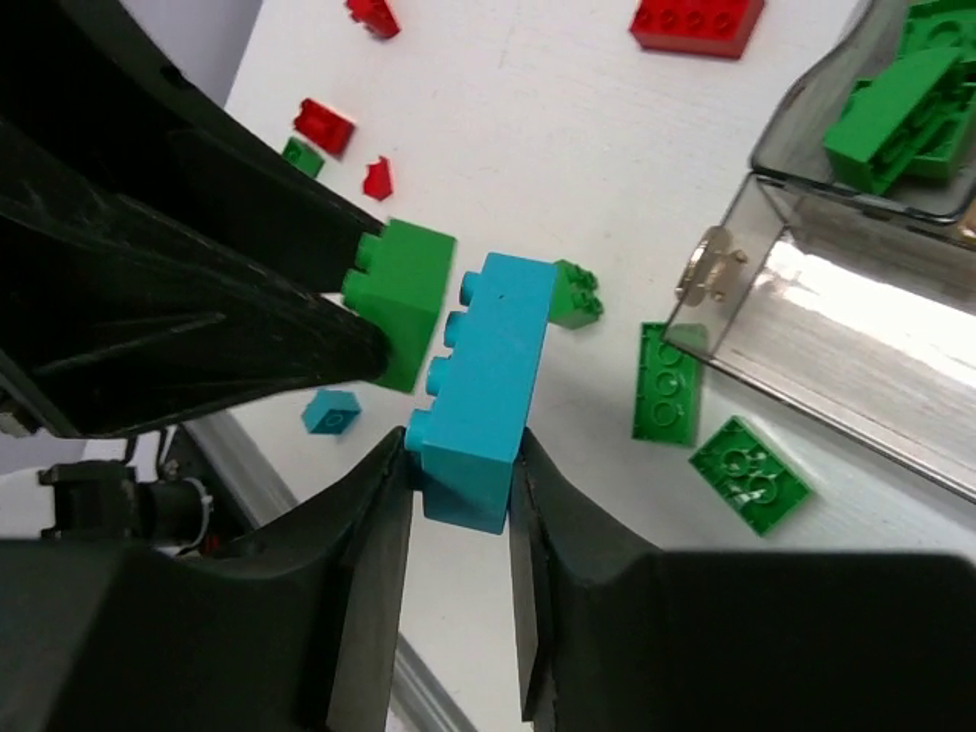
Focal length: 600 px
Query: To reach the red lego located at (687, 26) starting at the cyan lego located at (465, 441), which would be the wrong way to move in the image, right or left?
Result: Left.
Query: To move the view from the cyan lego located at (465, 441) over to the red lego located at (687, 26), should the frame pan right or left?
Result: Right.
